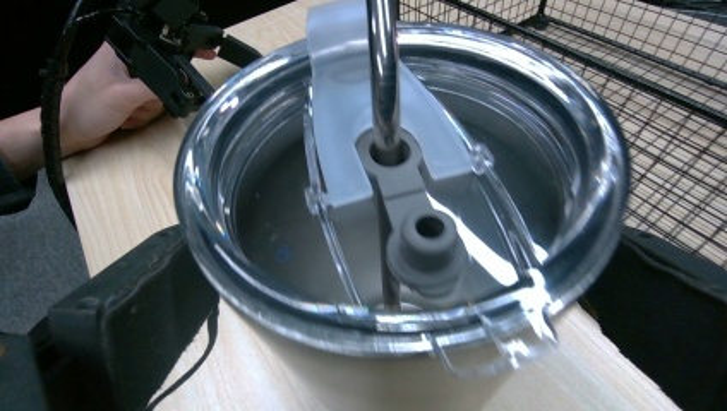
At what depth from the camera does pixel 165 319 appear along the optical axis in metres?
0.07

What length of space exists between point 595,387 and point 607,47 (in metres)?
0.33

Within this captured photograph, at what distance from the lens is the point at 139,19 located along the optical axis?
0.28 metres

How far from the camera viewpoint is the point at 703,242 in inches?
9.02

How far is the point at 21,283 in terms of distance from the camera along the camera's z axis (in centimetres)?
104.0

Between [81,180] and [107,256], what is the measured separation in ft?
0.32

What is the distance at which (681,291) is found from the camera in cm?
6.4

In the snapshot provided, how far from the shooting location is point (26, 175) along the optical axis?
0.33m

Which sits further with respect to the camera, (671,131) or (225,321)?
(671,131)

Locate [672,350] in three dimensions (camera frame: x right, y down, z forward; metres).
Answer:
(0.056, 0.026, 0.067)

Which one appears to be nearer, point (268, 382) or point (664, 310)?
point (664, 310)

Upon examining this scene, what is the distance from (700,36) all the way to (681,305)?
0.45 meters

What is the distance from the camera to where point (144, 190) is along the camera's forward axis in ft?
1.00

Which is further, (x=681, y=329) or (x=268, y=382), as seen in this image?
(x=268, y=382)

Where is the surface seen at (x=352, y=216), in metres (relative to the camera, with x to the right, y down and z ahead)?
(-0.002, 0.002, 0.068)

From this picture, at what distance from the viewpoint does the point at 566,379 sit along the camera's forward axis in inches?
7.54

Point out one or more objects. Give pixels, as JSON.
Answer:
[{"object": "metal straw", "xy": [383, 77]}, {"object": "clear lid", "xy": [403, 172]}]
